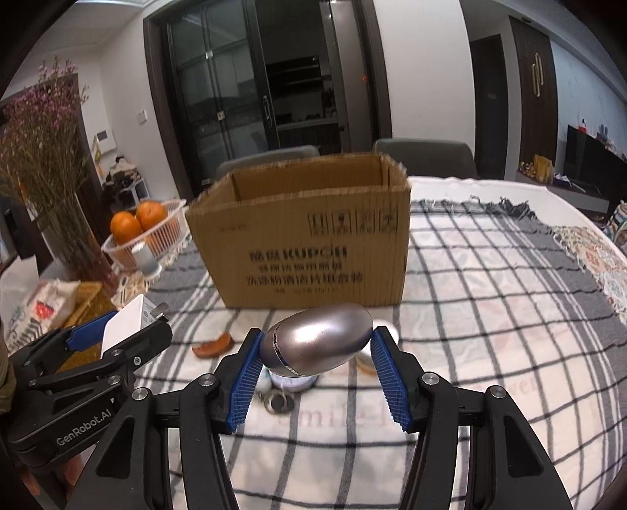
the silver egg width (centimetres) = 3
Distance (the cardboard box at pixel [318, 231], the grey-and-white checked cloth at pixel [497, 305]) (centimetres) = 25
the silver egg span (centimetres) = 5
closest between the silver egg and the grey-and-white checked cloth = silver egg
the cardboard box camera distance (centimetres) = 22
